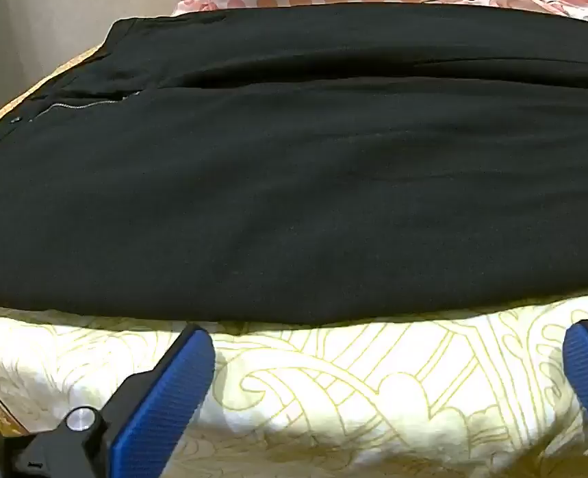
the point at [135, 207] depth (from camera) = 17 centimeters
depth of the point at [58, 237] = 16 centimeters
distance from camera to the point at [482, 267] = 12 centimeters
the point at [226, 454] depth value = 11 centimeters
